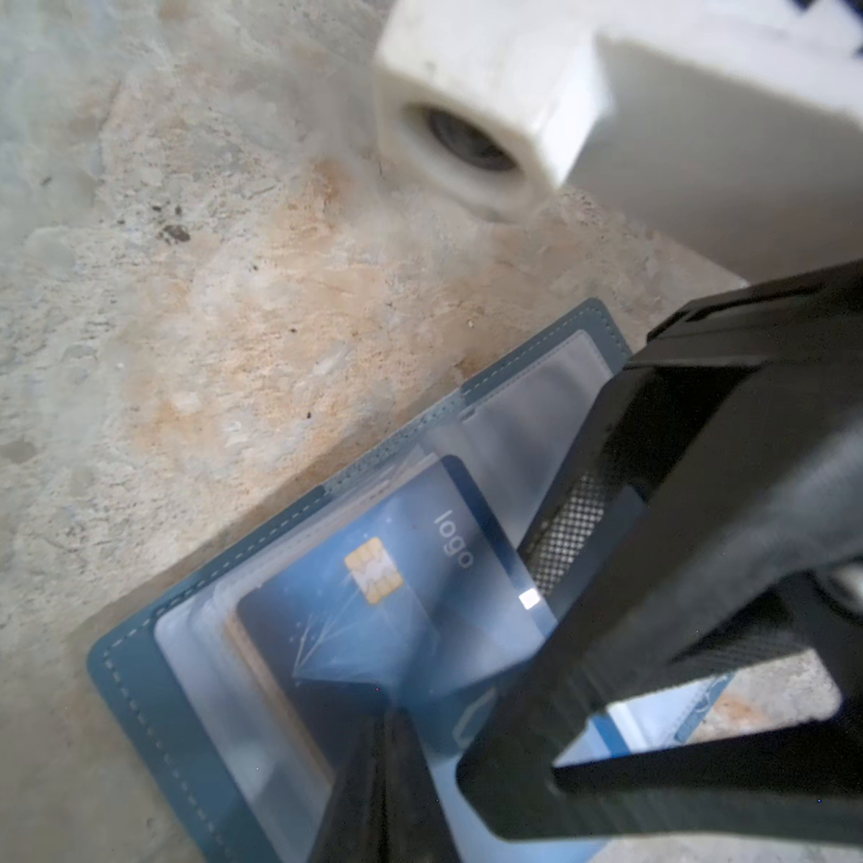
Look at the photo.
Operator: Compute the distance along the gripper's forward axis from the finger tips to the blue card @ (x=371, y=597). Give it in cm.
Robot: About 1.4 cm
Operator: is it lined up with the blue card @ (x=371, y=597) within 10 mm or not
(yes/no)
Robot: No
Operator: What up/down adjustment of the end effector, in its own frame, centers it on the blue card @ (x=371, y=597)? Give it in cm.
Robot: 2.0 cm up
